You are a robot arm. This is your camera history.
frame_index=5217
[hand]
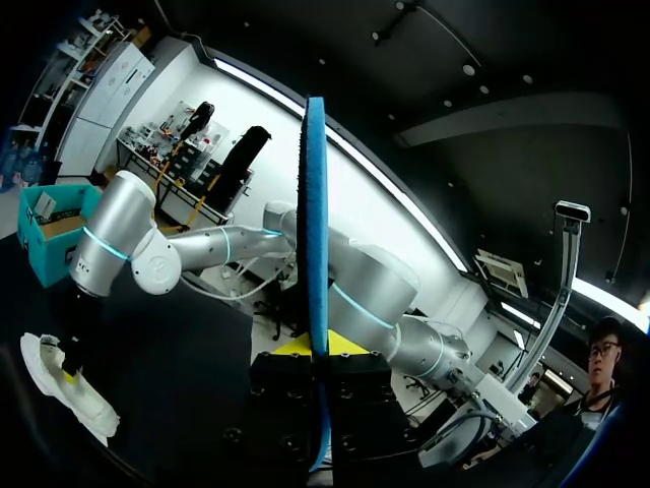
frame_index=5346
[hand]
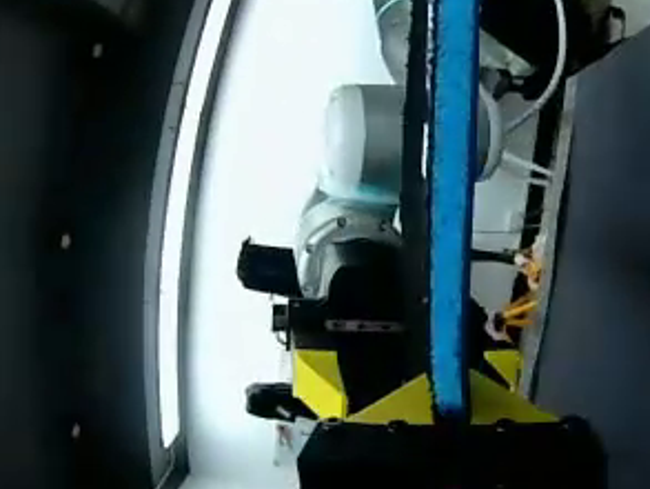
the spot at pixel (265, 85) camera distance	3.24 meters
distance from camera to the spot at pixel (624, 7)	1.95 meters
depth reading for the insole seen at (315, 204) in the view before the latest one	0.07 meters
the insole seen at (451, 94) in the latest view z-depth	0.07 meters
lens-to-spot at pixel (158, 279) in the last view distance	3.04 meters
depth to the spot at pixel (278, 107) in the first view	2.75 meters
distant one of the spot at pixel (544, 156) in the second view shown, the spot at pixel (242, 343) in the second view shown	the spot at pixel (242, 343) in the second view shown
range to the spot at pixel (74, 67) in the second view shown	2.77 meters
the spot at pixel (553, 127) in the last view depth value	2.90 meters
